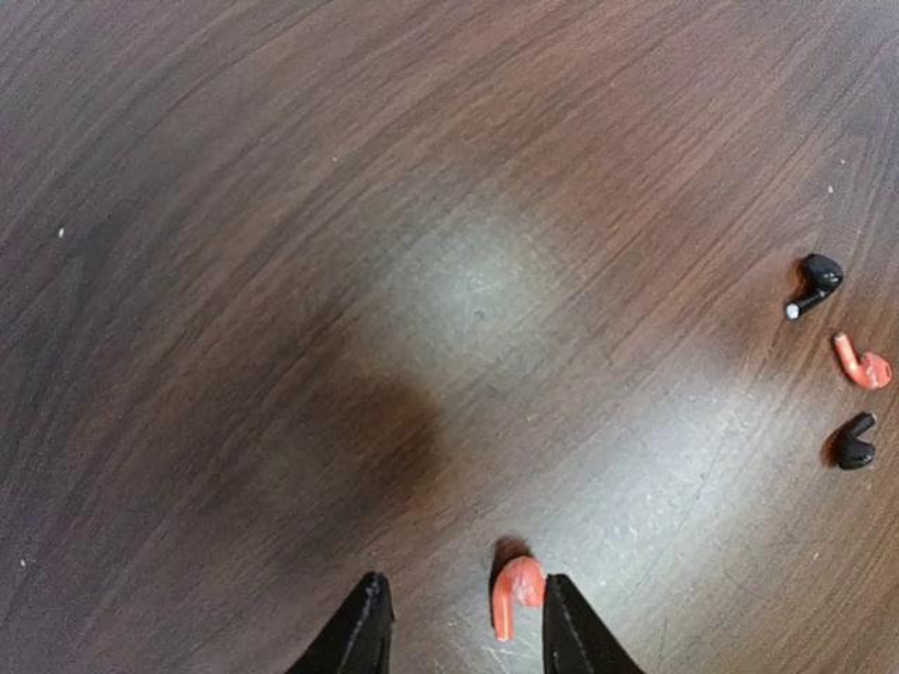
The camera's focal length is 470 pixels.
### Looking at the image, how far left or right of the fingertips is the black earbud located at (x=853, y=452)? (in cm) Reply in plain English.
The lateral offset of the black earbud located at (x=853, y=452) from the gripper fingertips is 16.1 centimeters to the right.

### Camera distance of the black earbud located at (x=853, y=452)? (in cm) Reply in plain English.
The black earbud located at (x=853, y=452) is at a depth of 14.7 centimeters.

